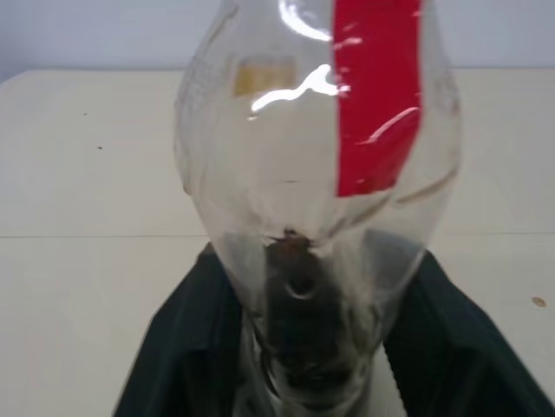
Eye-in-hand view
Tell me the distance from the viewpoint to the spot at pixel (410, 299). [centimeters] 7.1
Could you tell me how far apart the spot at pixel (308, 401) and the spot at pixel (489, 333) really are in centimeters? 3.9
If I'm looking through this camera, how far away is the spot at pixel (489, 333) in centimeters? 6.5
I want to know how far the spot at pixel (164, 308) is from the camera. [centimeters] 6.5
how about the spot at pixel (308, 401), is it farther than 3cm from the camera yes
